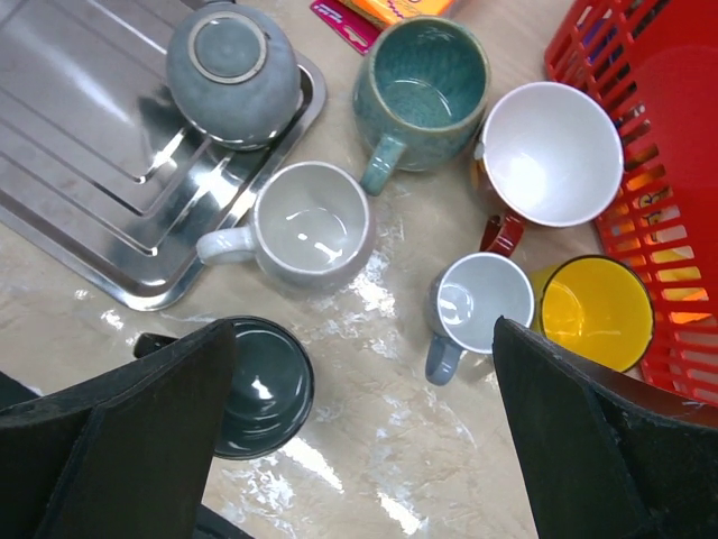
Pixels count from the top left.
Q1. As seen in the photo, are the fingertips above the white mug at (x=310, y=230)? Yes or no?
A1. No.

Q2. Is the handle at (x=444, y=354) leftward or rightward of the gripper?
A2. Right, I think.

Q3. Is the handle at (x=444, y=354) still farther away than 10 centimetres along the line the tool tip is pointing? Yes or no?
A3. No.

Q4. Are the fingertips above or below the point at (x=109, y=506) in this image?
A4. In the image, the fingertips are above the point at (x=109, y=506).

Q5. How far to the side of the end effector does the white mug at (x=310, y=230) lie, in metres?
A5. 0.047 metres to the left.

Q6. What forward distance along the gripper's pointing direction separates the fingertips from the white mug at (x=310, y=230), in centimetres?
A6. It's 18.3 centimetres.

